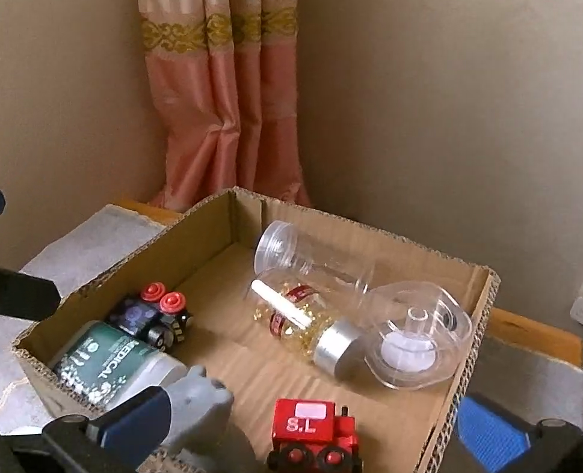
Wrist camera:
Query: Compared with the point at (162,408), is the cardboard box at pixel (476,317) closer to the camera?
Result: no
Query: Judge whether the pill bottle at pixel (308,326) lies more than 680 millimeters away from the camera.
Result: no
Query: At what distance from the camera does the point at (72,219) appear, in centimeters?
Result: 71.1 centimeters
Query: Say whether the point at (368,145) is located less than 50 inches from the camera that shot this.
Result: yes
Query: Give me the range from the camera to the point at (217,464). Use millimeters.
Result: 201 millimeters
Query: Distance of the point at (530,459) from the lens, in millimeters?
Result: 68 millimeters
